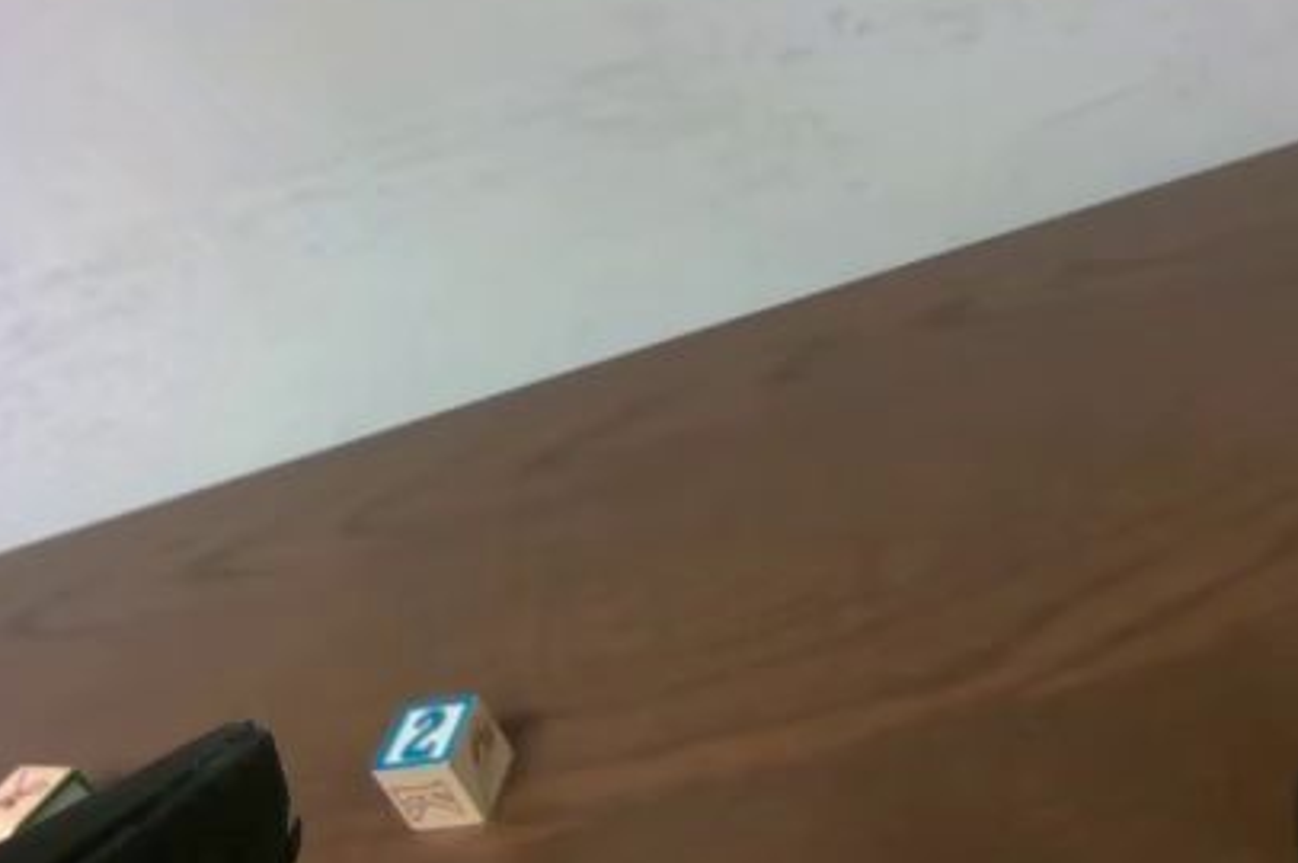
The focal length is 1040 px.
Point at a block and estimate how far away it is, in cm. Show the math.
Pixel: (442, 759)
Endpoints: (374, 772), (510, 753)
Span in pixels = √((510 - 374)² + (772 - 753)²) = 137 px
Real span ≈ 4.4 cm
Distance = focal length · real span / span in pixels = 1040 · 4.4 / 137 = 33.4 cm
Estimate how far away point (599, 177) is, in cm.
60.8
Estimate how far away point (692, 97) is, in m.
0.590
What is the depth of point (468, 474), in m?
0.557
